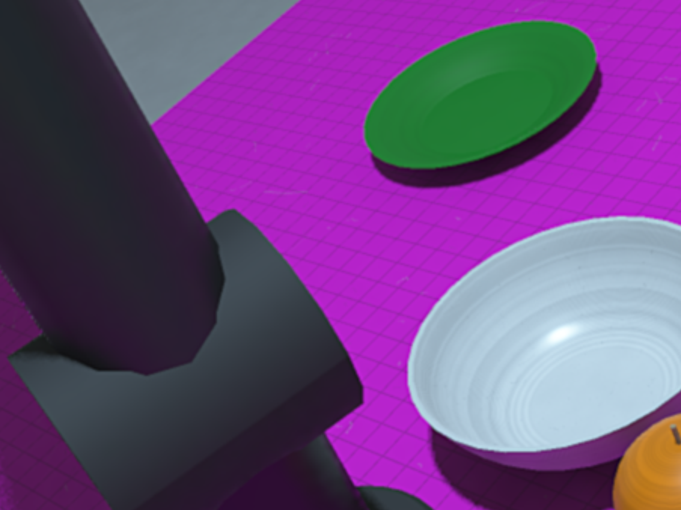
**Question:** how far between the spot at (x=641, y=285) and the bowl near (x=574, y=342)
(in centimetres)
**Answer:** About 4.7 cm.

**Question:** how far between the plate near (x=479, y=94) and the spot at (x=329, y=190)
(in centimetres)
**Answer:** About 12.5 cm.

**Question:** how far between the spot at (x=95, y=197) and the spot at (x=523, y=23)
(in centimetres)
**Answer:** About 59.7 cm.

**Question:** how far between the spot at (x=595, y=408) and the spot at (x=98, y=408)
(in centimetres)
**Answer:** About 29.4 cm.

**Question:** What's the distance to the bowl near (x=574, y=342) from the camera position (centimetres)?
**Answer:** About 86.2 cm.

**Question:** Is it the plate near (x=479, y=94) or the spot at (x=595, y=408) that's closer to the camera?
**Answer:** The spot at (x=595, y=408).

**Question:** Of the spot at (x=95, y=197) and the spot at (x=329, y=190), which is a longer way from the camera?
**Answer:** The spot at (x=329, y=190).

